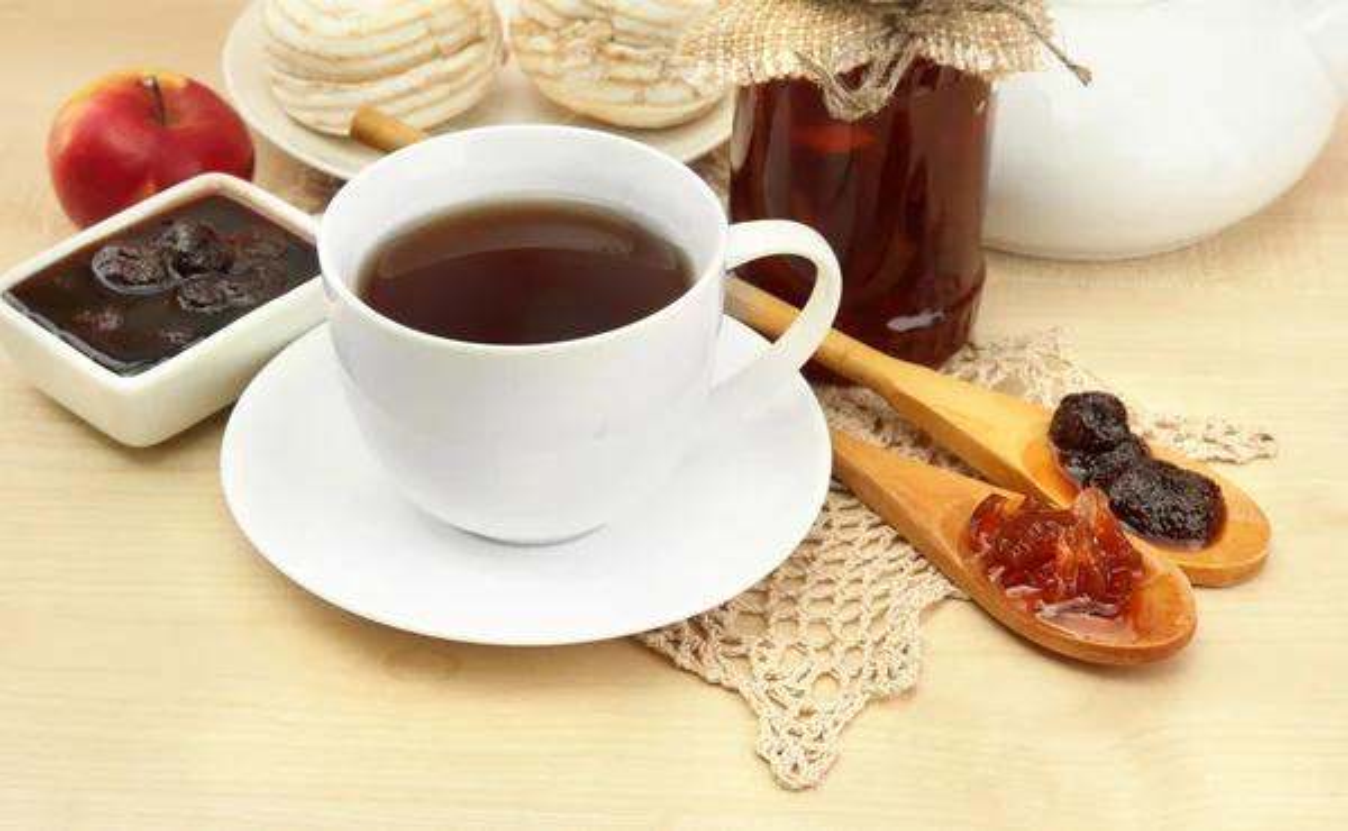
Does the white teacup near column 562, row 391 measure less than 6 cm from side to side? True or false? Answer: False
will need to grip the beige lace doily near column 861, row 560, how wide is it Answer: Around 14.9 cm
I'm wondering whether the glass jam jar near column 875, row 203 is less wide than 5 cm. True or false? Answer: False
Guess the length of the white saucer near column 508, row 585. Answer: Around 14.3 cm
How much distance separates the camera from the white saucer near column 508, row 585? Answer: Around 58.4 cm
Check the length of the red apple near column 140, row 142. Answer: Around 6.0 cm
